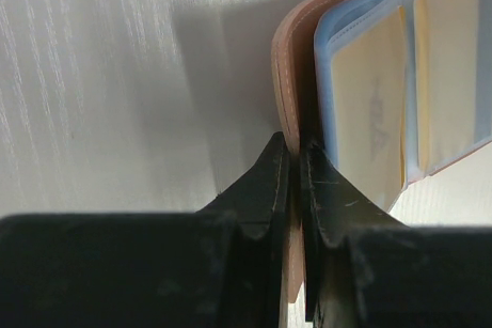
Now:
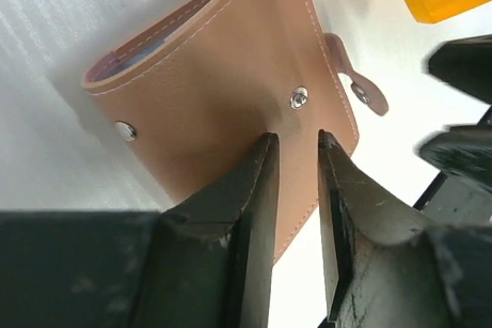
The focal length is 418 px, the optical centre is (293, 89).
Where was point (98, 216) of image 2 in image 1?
on the gripper
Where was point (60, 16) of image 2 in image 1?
out of view
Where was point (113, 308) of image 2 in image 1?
on the gripper
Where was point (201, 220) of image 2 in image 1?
on the gripper
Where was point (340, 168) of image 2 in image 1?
on the gripper
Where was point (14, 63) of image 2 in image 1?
out of view
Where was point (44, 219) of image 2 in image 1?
on the gripper
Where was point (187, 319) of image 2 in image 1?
on the gripper
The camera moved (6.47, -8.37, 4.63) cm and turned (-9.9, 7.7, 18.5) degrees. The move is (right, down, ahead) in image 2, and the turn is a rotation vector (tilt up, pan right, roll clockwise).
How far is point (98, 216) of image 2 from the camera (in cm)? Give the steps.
Same point in image 1: it moves with the camera, so can't triangulate
Estimated depth ≈ 3.4 cm
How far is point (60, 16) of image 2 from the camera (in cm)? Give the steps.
Same point in image 1: out of view, so can't triangulate
Estimated depth ≈ 10.8 cm
